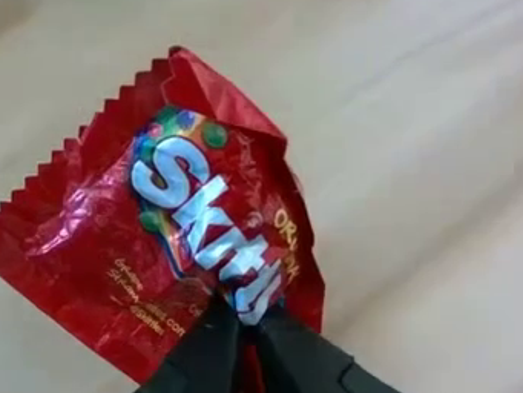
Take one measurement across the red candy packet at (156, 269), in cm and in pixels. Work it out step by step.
Real size ~ 6.0 cm
Opposite edges: (82, 342), (285, 143)
Size in pixels = sqrt((285 - 82)**2 + (342 - 143)**2) = 284 px
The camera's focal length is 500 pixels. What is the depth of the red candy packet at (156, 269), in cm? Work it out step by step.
Depth = focal length * real size / size in pixels = 500 * 6.0 / 284 = 10.6 cm
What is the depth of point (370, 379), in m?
0.068
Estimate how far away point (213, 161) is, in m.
0.099
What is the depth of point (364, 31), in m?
0.161
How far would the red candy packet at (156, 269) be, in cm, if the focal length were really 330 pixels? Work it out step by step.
Depth = focal length * real size / size in pixels = 330 * 6.0 / 284 = 7.0 cm
